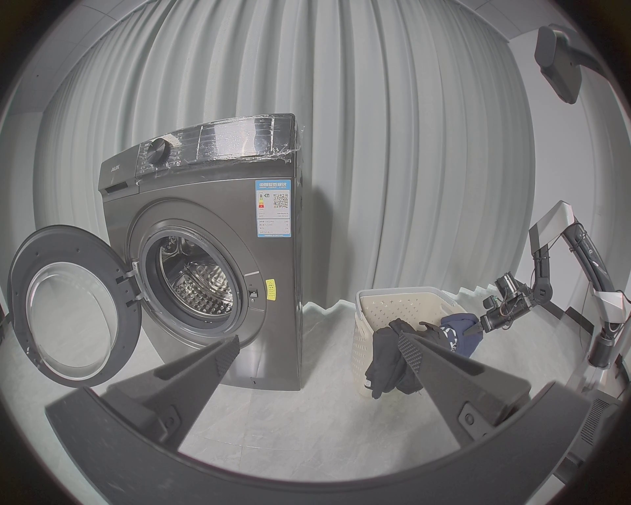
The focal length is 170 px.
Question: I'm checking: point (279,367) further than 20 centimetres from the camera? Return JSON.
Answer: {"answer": true}

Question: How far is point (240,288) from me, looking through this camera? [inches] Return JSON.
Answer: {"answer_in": 15.0}

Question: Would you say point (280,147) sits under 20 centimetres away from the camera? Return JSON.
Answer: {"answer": false}

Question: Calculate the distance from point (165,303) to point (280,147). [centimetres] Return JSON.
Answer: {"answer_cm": 55.7}

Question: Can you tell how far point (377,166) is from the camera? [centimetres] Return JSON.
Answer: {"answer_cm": 78.7}

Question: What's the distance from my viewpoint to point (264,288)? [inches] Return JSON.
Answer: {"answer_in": 14.8}

